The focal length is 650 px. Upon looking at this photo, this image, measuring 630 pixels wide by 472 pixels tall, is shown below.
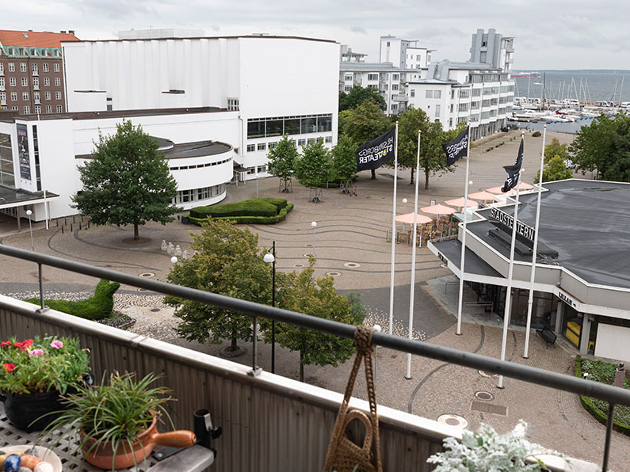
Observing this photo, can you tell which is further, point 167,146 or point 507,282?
point 167,146

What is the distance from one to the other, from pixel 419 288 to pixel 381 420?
89.2ft

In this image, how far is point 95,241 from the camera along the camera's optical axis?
122 feet

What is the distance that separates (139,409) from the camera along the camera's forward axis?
3865 millimetres

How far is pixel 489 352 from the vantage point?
23.6m

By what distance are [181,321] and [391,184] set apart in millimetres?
36878

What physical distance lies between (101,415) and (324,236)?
118ft

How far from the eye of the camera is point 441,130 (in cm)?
5667

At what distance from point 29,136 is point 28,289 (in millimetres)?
13912

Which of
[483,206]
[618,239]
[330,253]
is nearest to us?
[618,239]

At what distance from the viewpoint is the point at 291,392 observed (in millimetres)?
3906

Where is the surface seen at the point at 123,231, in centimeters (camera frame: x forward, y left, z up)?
(3958, 1180, 27)

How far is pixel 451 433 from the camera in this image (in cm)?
343

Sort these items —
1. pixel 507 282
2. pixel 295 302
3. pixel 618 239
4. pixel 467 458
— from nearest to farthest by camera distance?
pixel 467 458
pixel 295 302
pixel 507 282
pixel 618 239

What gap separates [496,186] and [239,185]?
22.9 m

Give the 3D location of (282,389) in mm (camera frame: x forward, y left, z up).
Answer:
(3928, 197, -925)

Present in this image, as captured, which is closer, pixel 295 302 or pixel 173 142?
pixel 295 302

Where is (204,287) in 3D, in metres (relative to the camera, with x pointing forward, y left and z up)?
(21.49, 3.69, -1.69)

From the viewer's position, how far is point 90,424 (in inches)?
152

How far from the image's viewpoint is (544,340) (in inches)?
980

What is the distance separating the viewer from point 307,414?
12.7ft

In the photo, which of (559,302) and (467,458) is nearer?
(467,458)

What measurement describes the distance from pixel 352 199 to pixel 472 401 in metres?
33.4
